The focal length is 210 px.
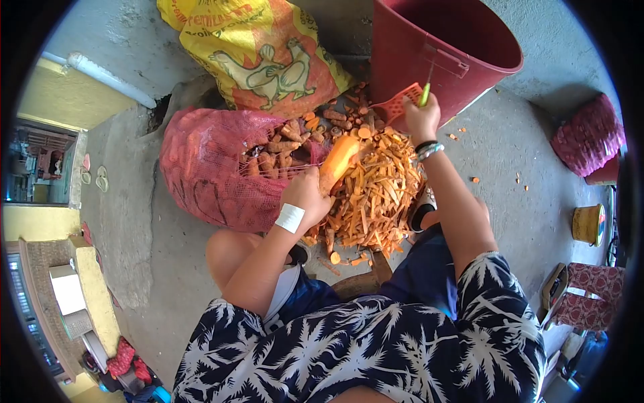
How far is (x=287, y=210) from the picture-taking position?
1.017 ft

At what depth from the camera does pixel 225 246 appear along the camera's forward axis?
33.7cm

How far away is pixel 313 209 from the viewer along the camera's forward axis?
31.2cm

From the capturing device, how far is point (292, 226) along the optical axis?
29.8 cm

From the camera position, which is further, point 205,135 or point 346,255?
point 346,255

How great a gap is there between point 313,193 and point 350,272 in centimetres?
56.5

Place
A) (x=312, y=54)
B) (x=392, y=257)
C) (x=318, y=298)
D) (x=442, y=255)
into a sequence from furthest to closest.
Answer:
(x=392, y=257) > (x=312, y=54) > (x=318, y=298) > (x=442, y=255)

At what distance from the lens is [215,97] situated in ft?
3.162

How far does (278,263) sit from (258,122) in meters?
0.533

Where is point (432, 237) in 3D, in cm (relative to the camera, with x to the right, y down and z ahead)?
(22.5, 6.5, 36.2)

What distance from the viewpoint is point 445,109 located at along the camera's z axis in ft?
1.600

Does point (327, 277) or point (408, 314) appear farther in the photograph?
point (327, 277)

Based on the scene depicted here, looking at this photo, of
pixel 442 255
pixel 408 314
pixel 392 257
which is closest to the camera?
pixel 408 314

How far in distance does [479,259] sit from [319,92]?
2.300ft

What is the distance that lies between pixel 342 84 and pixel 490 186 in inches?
31.68

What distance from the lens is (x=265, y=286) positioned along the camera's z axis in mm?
293

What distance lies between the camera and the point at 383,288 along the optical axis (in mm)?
416

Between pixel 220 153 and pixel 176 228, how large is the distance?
2.042 ft

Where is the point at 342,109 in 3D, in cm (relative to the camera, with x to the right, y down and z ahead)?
(9.8, -40.2, 80.3)

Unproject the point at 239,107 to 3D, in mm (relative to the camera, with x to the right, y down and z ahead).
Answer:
(-300, -366, 674)

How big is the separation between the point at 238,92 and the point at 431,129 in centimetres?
61.9

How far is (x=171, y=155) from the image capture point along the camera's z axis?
0.583 meters

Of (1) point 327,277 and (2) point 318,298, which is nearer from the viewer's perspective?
(2) point 318,298
